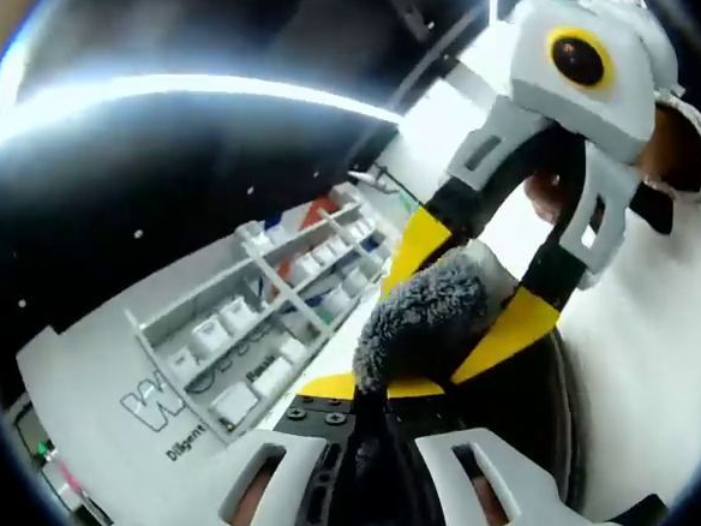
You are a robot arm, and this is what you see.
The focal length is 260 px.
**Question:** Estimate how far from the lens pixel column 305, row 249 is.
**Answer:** 410.3 centimeters, roughly.

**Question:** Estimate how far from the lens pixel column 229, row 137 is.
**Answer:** 229.8 centimeters, roughly.

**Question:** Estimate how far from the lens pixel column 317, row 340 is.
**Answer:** 253.8 centimeters, roughly.

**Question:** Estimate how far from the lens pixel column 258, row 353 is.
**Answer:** 265.8 centimeters, roughly.

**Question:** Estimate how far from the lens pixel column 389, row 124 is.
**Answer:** 532.9 centimeters, roughly.

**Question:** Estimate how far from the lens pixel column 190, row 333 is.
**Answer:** 228.1 centimeters, roughly.

